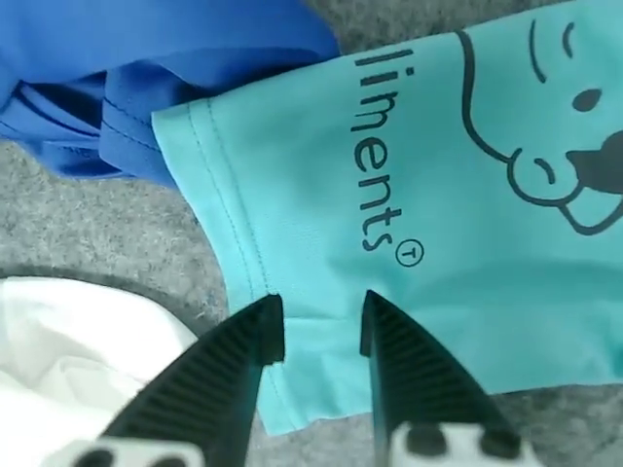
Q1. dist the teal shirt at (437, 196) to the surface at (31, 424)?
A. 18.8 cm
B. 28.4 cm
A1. A.

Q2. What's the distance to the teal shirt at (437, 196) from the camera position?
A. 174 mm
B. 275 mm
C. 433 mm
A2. A.

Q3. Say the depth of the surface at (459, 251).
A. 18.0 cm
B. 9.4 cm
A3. A.

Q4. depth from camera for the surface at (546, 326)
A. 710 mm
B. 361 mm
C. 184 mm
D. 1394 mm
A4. C.

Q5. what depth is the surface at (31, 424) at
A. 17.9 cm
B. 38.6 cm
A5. A.

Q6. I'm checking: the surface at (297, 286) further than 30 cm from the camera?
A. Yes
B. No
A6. B.

